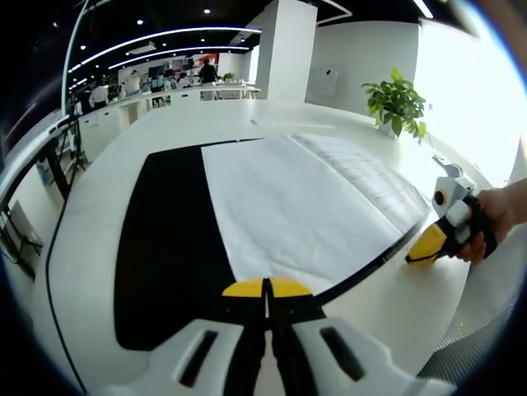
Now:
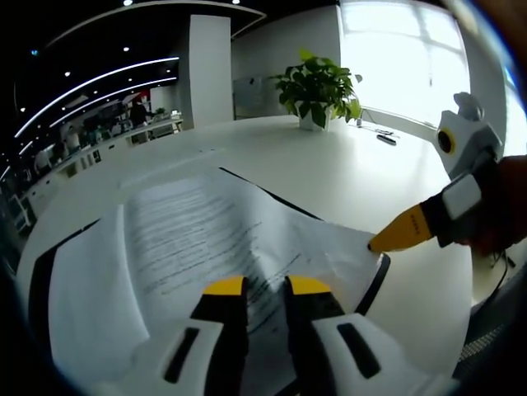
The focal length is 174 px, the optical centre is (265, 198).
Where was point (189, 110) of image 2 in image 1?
[266, 82]
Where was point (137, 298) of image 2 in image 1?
[348, 182]
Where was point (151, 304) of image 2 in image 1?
[358, 185]
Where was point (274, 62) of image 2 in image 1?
[352, 59]
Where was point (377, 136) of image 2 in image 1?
[432, 157]
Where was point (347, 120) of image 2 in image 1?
[413, 136]
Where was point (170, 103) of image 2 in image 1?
[237, 71]
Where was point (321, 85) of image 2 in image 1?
[404, 104]
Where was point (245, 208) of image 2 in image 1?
[377, 164]
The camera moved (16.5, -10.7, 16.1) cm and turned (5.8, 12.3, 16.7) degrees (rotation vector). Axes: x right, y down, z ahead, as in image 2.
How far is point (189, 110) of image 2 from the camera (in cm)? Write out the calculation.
In image 1: (266, 82)
Lens distortion: too large to triangulate
Depth: about 229.9 cm
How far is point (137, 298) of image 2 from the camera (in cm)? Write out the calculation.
In image 1: (348, 182)
Lens distortion: too large to triangulate
Depth: about 9.5 cm
